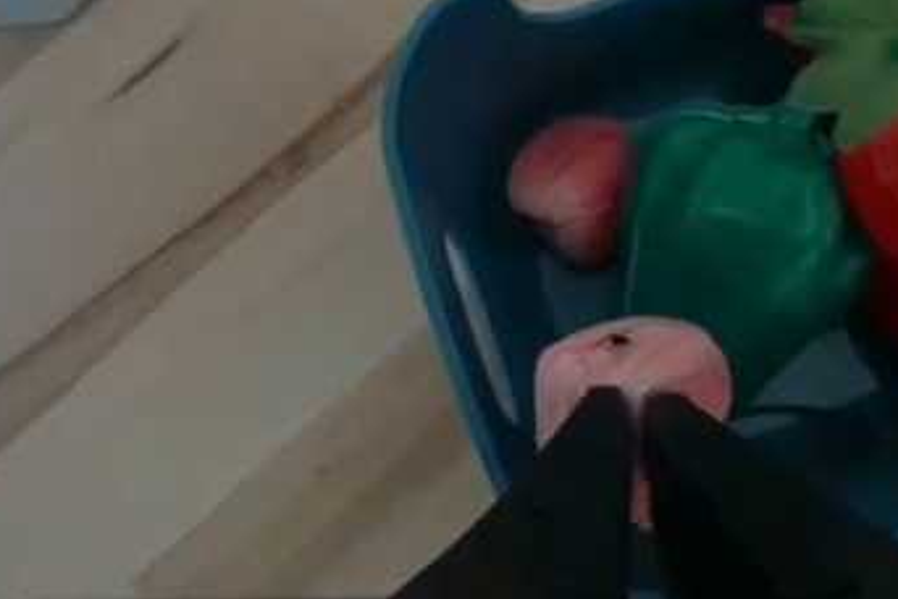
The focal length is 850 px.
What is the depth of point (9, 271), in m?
0.194
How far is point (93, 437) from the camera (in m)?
0.188
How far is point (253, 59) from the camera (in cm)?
19.8
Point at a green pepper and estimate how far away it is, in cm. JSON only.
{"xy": [744, 243], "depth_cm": 14.3}
